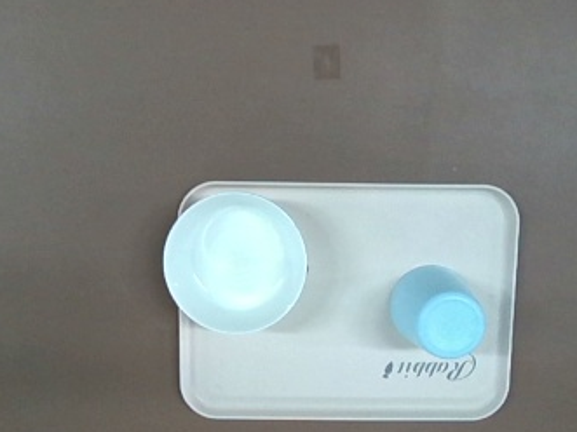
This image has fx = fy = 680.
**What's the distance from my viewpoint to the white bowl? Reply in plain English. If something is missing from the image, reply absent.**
That's 59.7 centimetres.

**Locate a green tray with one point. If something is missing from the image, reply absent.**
absent

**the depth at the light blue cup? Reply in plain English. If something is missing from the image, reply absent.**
The light blue cup sits about 53.6 centimetres away.

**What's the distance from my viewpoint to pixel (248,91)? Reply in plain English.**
The camera is 60.4 centimetres from pixel (248,91).

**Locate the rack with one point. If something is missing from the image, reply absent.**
absent

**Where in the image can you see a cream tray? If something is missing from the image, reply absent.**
(483,380)

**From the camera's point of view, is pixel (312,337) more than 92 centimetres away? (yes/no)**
no

